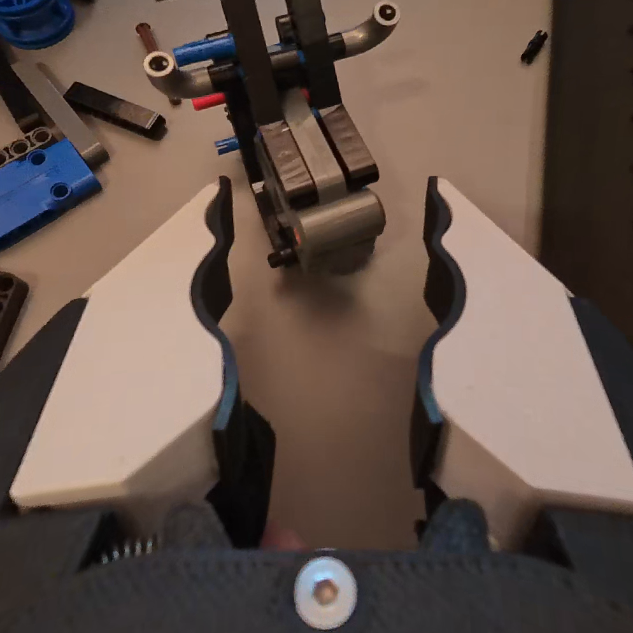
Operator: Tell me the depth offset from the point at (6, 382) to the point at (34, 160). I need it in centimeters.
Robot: The point at (34, 160) is 9.5 centimetres farther back.
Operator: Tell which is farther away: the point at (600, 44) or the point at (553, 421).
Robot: The point at (600, 44), I'd say.
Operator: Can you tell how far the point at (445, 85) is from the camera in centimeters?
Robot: I'd estimate 19.3 centimetres.
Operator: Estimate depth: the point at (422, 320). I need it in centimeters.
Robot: Close to 17.1 centimetres.
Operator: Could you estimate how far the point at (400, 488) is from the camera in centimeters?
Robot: Close to 15.9 centimetres.
